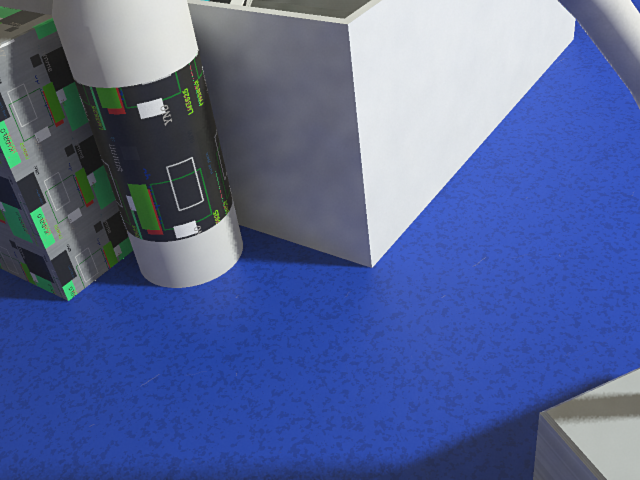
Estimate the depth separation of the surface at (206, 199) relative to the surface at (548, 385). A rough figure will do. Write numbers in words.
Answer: Seven centimetres
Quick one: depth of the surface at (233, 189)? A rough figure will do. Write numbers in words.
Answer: Fifty-three centimetres
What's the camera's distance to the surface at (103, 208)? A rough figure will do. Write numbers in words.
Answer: Fifty-one centimetres
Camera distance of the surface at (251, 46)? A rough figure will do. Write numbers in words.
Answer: Forty-four centimetres
